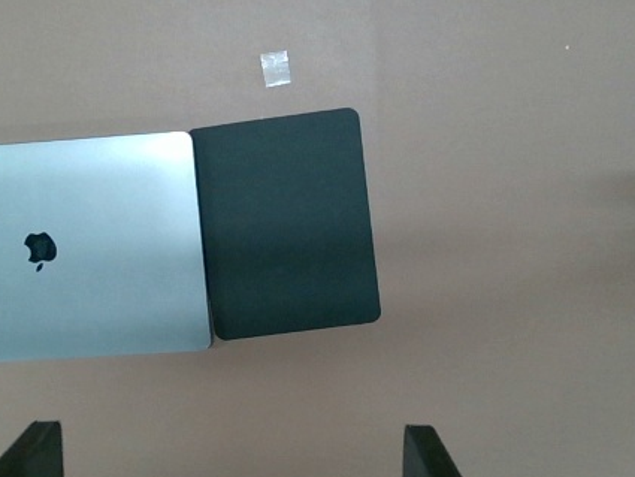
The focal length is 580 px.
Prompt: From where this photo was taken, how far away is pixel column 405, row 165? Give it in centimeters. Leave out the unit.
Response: 54.7

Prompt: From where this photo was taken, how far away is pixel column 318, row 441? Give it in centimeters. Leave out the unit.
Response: 59.3

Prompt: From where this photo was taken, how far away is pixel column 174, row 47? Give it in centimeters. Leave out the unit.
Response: 51.3

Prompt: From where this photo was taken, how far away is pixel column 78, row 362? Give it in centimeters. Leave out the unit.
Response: 56.2

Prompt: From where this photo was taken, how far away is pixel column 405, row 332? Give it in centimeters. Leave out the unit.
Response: 57.7

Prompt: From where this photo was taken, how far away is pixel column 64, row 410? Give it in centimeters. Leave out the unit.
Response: 57.1

